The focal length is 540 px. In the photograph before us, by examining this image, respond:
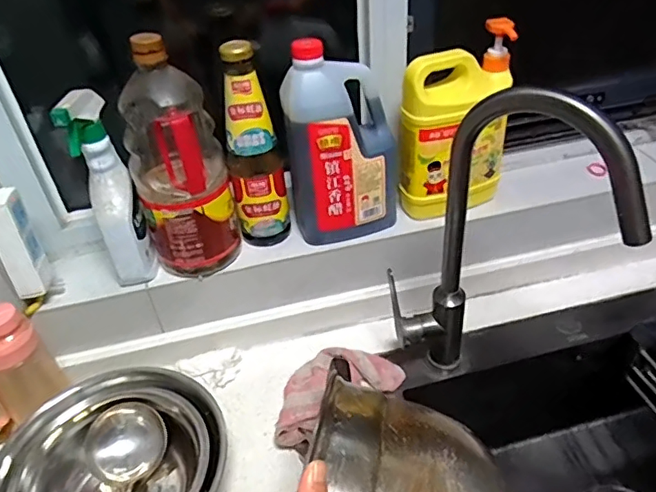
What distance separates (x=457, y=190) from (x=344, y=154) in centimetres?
15.5

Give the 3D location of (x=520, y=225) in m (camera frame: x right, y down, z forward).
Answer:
(0.312, -0.033, 0.869)

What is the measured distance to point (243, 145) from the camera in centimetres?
65.6

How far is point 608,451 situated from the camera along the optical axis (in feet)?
2.978

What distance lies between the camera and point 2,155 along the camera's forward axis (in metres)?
0.657

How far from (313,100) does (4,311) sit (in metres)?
0.419

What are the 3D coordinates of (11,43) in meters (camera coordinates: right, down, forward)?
(-1.212, -0.777, 2.055)

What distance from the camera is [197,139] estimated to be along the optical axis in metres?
0.616

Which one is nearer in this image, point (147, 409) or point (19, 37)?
point (147, 409)

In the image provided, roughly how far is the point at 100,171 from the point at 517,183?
1.974 feet

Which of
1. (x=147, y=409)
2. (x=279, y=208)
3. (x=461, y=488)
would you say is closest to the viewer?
(x=461, y=488)

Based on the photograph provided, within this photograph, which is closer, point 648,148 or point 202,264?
point 202,264

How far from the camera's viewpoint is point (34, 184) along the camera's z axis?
0.693 meters

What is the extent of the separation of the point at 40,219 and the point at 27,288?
4.39 inches

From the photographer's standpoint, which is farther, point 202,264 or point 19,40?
point 19,40

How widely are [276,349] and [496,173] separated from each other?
39.6cm

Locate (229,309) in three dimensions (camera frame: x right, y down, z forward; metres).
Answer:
(-0.144, 0.093, 0.784)

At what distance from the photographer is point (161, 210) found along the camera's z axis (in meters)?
0.638

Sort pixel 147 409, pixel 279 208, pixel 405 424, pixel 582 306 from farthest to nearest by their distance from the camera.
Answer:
pixel 582 306, pixel 279 208, pixel 147 409, pixel 405 424

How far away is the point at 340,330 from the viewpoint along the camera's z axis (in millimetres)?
784

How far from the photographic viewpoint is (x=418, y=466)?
0.385m

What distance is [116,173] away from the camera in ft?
2.104

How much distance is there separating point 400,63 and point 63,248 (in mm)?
518
